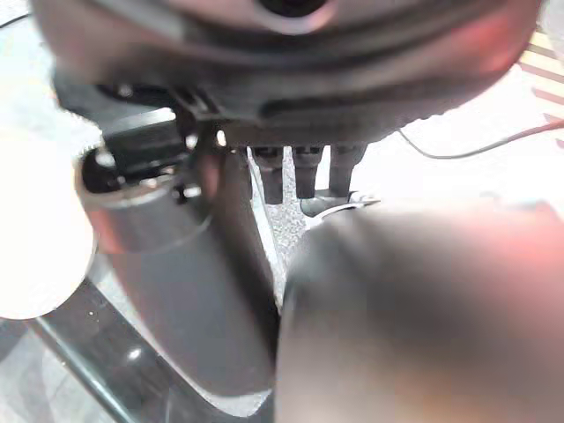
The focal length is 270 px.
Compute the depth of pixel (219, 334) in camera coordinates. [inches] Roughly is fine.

3

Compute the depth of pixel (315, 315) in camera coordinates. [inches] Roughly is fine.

3

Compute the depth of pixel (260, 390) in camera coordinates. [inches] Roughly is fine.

4

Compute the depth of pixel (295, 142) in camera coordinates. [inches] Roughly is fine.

3

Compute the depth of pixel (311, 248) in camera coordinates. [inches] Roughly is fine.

4

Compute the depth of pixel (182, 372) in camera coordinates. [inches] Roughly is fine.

3

